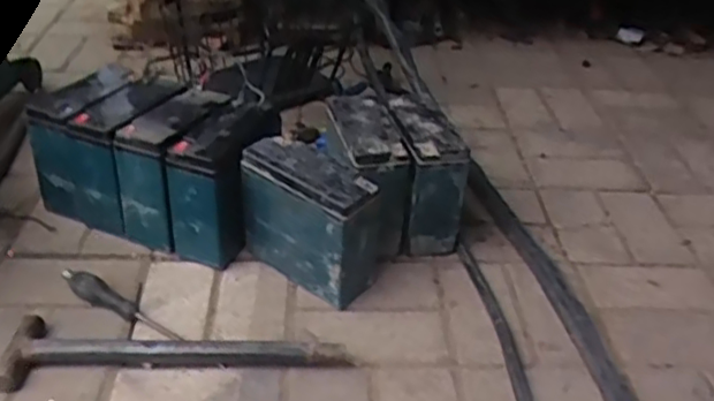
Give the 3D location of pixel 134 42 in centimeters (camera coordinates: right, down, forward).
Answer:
(-46.0, -32.7, 149.0)

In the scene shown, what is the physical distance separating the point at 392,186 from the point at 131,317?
352 millimetres

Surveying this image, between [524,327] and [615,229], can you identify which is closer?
[524,327]

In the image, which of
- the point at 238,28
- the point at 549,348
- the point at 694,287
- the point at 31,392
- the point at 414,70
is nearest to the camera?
the point at 31,392

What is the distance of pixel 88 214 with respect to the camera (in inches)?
39.18

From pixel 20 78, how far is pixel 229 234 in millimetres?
639

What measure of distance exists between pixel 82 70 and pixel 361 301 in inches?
32.10

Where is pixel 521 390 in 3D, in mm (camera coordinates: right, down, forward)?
(183, 211, 804)

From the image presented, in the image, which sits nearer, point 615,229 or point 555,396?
point 555,396

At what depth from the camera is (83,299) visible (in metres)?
0.876

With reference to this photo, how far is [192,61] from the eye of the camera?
1.257m

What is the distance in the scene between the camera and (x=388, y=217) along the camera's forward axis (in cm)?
92.0

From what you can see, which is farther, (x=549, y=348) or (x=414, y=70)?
(x=414, y=70)

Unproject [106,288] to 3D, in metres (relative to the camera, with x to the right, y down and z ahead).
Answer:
(-0.307, 0.108, 0.884)

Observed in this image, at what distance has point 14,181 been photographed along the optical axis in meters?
1.090

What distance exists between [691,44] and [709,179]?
0.439 metres

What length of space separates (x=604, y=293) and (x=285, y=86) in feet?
2.114

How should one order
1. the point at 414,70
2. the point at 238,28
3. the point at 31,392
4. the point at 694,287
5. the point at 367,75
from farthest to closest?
1. the point at 238,28
2. the point at 367,75
3. the point at 414,70
4. the point at 694,287
5. the point at 31,392

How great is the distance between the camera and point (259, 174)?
87.3 centimetres

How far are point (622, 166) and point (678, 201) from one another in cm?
10.4

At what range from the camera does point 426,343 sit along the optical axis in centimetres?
86.2

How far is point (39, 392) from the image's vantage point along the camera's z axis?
0.776 m

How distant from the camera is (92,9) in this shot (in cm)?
160.9
